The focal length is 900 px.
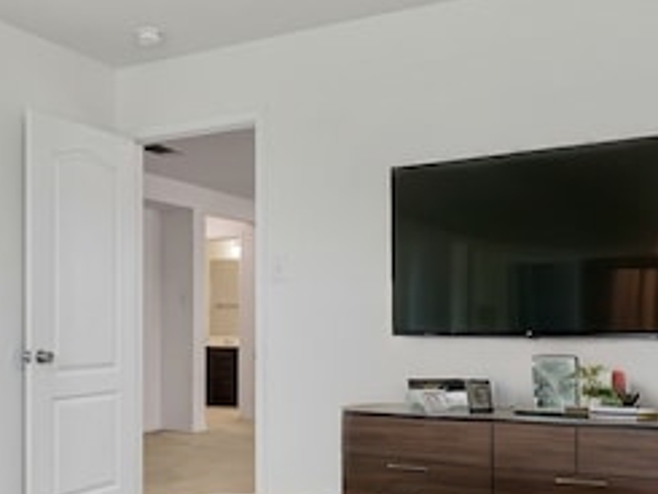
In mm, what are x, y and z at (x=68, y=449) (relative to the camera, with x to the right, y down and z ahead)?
(-1297, 1007, 4285)

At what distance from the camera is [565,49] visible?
13.4 feet

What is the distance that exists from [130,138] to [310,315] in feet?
4.87

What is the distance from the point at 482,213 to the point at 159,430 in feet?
19.5

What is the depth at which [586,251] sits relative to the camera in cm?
393

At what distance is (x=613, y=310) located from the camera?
385 cm

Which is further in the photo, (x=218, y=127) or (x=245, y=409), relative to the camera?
(x=245, y=409)

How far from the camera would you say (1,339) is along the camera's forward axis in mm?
4111

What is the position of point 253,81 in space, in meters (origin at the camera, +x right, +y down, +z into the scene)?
(-0.40, -0.83, 4.71)

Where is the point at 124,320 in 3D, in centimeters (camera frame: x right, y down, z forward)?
(-111, 40, 476)

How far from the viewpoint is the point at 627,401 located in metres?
3.71

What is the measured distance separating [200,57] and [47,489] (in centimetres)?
238

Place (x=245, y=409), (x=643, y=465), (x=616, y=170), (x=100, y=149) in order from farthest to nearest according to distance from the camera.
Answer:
(x=245, y=409), (x=100, y=149), (x=616, y=170), (x=643, y=465)

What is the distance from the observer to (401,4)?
4.30 m

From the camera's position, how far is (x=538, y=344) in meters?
4.00

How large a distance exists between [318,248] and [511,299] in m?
0.98

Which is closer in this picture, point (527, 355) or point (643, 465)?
point (643, 465)

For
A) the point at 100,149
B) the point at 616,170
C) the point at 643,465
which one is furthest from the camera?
the point at 100,149

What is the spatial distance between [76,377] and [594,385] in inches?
95.0

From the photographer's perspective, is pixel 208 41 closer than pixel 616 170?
No

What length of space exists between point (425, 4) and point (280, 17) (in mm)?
661

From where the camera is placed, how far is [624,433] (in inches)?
130

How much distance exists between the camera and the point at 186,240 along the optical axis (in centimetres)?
936
